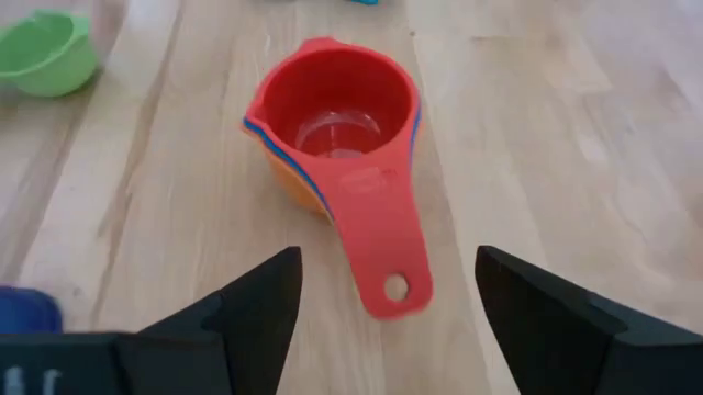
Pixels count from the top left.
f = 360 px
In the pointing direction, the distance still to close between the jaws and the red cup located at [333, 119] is 11.8 centimeters.
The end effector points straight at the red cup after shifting 2.2 centimeters to the left and 2.6 centimeters up.
